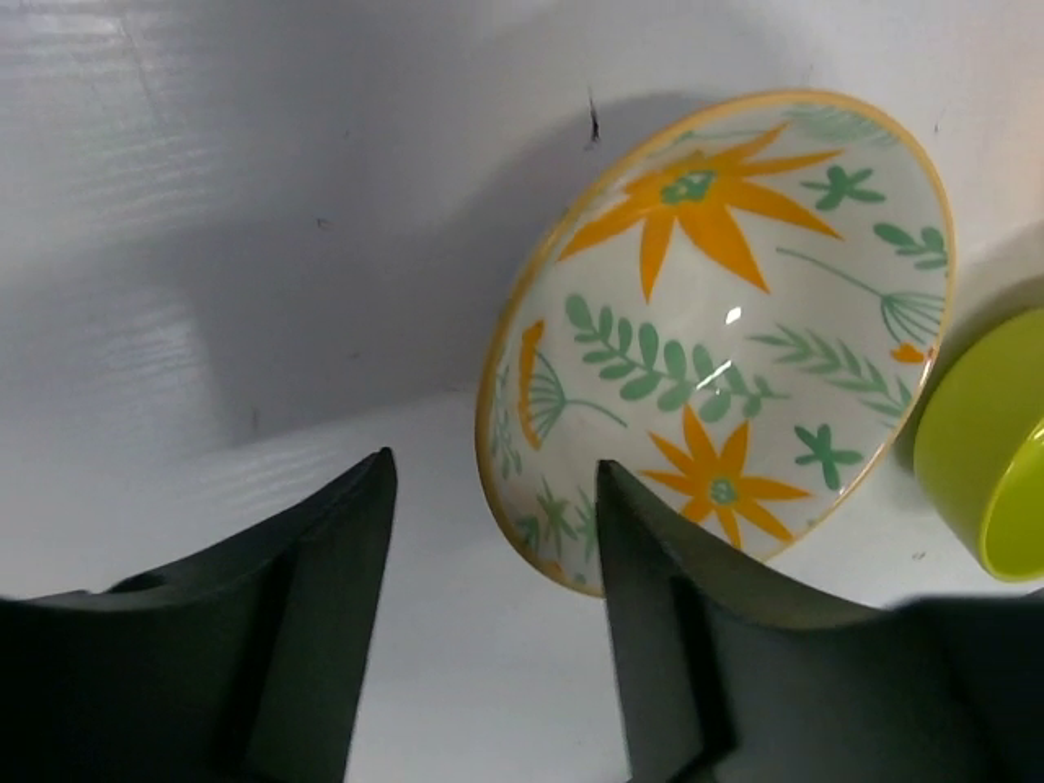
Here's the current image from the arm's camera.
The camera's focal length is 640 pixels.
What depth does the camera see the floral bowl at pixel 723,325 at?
I'd say 186 millimeters.
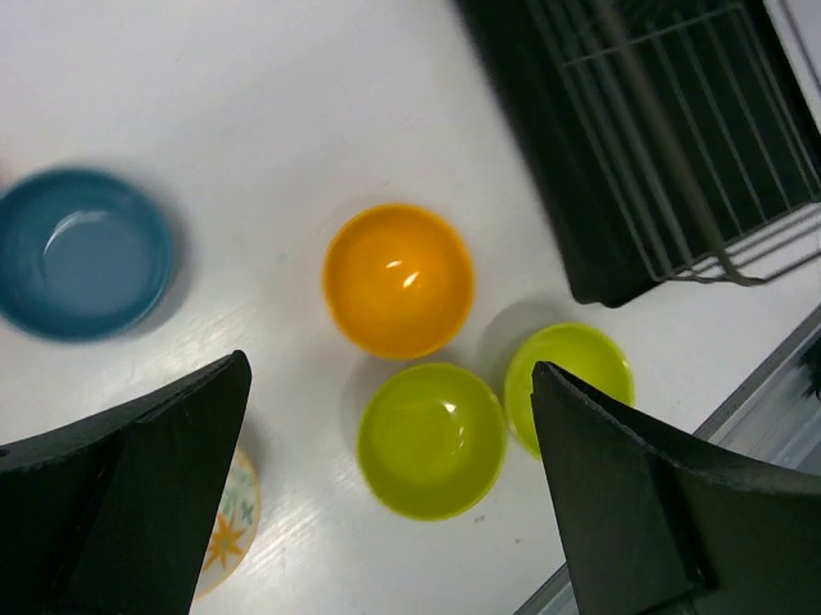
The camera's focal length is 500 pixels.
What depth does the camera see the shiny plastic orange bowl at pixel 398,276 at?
I'd say 398 millimeters.
